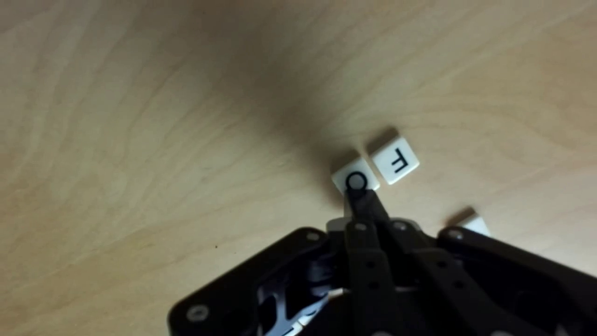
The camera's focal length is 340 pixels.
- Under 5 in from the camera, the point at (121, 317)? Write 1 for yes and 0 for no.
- 0
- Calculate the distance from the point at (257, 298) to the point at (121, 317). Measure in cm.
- Measured point to point, the point at (257, 298) and the point at (121, 317) are 12.6 cm apart.
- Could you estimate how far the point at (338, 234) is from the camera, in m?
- The point at (338, 234) sits 0.131 m from the camera.
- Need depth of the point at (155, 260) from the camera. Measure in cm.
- In camera coordinates, the point at (155, 260) has a depth of 17.1 cm.
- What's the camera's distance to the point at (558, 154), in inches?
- The distance from the camera to the point at (558, 154) is 7.3 in.
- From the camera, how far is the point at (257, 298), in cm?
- The distance between the lens and the point at (257, 298) is 9.3 cm.
